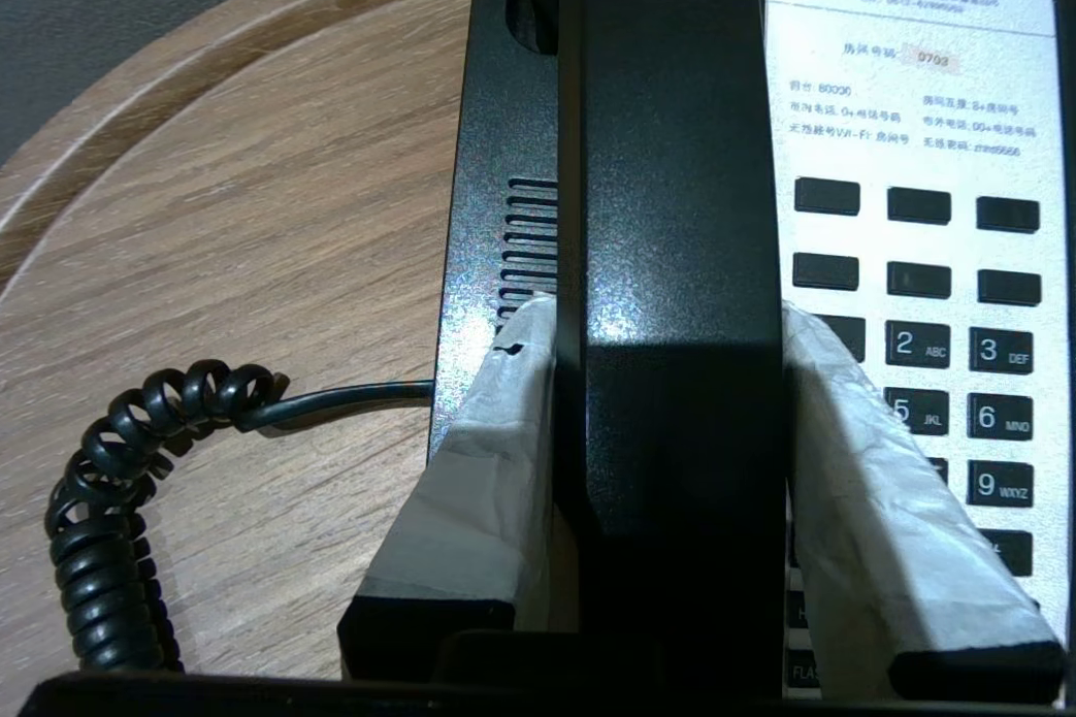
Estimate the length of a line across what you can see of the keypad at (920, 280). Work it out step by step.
Real size ≈ 1.6 cm
Opposite edges: (887, 277), (950, 283)
Size in pixels = √((950 − 887)² + (283 − 277)²) = 63 px
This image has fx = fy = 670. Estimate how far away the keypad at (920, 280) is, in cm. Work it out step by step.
Depth = focal length × real size ÷ size in pixels = 670 × 1.6 ÷ 63 = 17.0 cm
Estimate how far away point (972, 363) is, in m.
0.158
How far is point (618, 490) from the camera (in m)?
0.090
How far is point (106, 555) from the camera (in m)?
0.157
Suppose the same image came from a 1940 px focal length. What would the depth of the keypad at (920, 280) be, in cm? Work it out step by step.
Depth = focal length × real size ÷ size in pixels = 1940 × 1.6 ÷ 63 = 49.3 cm
